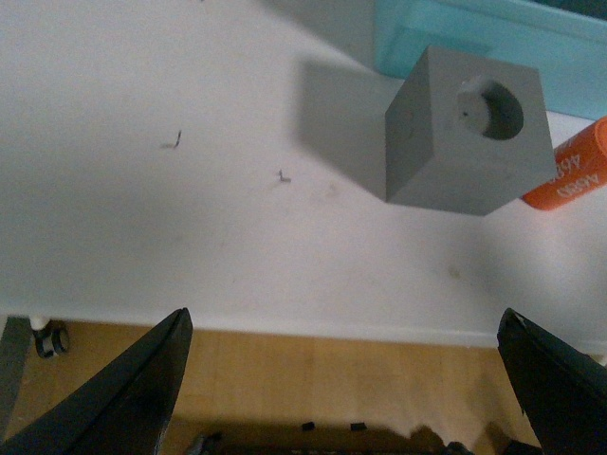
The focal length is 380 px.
Q: What's the depth to the round-recess cube at column 469, row 131, in m?
A: 0.249
Q: Depth-wise, the spot at column 135, row 14 or the spot at column 19, row 273: which comes first?
A: spot at column 19, row 273
Q: is the camera less than 0.4 m away from the spot at column 319, row 227
A: yes
Q: Of the spot at column 549, row 166 and the spot at column 288, row 142, is the latter farther from the camera?
A: yes
Q: The round-recess cube at column 469, row 131 from the spot at column 160, row 141, distance, in m?
A: 0.227
Q: Checking: how far is the spot at column 179, row 96 from my camera right now, in m?
A: 0.312
Q: Depth of the spot at column 160, row 141 from the viewer, in m?
A: 0.296
Q: The spot at column 549, row 166 is how far from the spot at column 19, row 273, in m?
A: 0.361
